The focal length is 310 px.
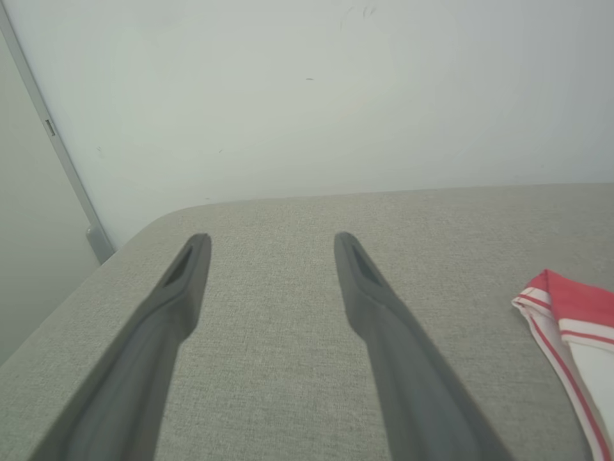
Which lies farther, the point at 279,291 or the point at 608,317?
the point at 279,291

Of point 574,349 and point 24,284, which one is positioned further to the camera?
point 24,284

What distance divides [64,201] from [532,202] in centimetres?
95.3

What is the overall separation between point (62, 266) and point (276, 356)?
76.5cm

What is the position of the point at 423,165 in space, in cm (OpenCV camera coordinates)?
(22.9, -12.9, 62.6)

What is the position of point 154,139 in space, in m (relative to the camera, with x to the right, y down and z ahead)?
(-0.348, -0.209, 0.680)

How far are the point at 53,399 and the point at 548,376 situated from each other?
14.47 inches

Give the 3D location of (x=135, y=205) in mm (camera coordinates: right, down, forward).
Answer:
(-453, -67, 789)

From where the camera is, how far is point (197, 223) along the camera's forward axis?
47.0cm

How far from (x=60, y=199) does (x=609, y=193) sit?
1046 millimetres

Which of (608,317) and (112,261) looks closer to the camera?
(608,317)

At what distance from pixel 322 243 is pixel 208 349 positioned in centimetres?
17.1

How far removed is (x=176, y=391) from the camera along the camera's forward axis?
9.03 inches

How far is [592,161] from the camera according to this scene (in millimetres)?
579

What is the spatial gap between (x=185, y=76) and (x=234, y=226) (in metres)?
0.370

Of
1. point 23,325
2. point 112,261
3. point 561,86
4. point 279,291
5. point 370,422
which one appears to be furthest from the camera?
point 23,325

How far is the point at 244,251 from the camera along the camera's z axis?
0.374m

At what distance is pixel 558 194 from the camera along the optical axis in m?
0.409

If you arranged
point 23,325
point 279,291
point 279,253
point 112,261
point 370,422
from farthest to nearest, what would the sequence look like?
point 23,325
point 112,261
point 279,253
point 279,291
point 370,422

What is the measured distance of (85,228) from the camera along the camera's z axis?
0.799 metres

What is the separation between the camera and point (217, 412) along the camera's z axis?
0.215 meters

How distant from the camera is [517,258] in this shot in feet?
0.997

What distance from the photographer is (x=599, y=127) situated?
548 millimetres
